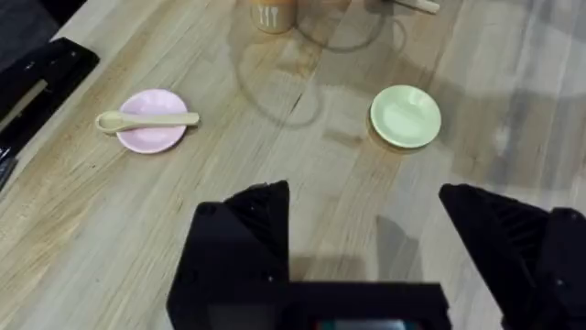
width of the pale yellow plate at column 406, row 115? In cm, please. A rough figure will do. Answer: Approximately 8 centimeters.
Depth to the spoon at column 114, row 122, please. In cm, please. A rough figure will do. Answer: Approximately 36 centimeters.
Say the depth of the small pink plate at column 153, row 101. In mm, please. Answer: Approximately 381 millimeters.
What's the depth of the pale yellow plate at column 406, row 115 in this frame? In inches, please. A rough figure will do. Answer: Approximately 15 inches.
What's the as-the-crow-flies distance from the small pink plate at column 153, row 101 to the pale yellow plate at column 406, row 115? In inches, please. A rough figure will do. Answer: Approximately 11 inches.
